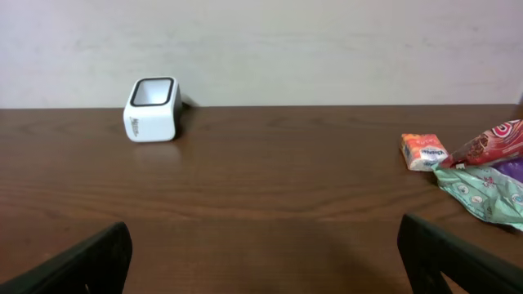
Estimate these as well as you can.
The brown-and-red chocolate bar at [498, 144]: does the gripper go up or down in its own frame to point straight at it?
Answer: You'd move down.
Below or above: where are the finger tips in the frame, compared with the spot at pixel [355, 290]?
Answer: The finger tips appear above the spot at pixel [355, 290] in the frame.
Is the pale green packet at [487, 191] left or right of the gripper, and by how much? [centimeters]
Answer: Best guess: 26.9cm right.
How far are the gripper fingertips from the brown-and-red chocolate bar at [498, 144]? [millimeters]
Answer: Distance is 367mm.
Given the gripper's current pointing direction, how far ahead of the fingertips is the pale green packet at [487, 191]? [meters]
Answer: 0.191m from the fingertips.
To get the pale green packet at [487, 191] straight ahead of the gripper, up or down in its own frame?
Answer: Move down.
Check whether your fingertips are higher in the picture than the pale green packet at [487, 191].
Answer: No.
